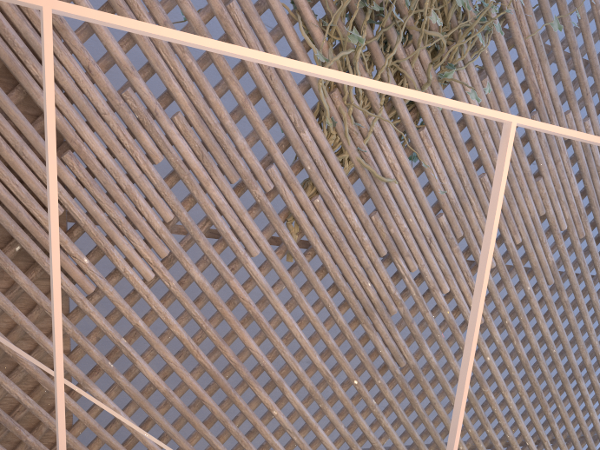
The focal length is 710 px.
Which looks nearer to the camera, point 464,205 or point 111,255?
point 111,255

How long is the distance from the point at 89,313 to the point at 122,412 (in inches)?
12.2

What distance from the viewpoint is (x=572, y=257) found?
16.3 feet

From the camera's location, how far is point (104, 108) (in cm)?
221

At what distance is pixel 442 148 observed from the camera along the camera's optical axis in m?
2.83

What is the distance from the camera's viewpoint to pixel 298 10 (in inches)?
100

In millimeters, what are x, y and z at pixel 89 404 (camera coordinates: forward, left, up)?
(3646, 1074, -849)

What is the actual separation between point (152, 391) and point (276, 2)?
116cm

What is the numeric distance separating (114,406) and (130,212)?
21.8 inches

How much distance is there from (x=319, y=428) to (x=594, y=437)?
6.14 feet

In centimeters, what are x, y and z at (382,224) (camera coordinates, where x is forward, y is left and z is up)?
(271, -29, 0)

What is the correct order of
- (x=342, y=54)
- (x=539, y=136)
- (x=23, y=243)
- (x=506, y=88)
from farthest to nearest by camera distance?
(x=506, y=88)
(x=539, y=136)
(x=342, y=54)
(x=23, y=243)

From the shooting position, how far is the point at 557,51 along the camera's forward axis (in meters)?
3.10

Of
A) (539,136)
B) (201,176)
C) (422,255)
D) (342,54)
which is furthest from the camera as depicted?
(539,136)

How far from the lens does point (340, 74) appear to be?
37.0 inches

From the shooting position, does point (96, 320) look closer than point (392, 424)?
Yes

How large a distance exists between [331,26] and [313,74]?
5.78 feet

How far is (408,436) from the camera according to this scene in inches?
115

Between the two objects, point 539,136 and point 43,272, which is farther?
point 539,136

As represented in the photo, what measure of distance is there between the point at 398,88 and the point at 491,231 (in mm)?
223

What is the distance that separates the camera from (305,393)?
13.7 ft

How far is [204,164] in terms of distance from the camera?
2.37 meters

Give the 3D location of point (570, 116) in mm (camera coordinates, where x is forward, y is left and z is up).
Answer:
(3161, -1054, 390)
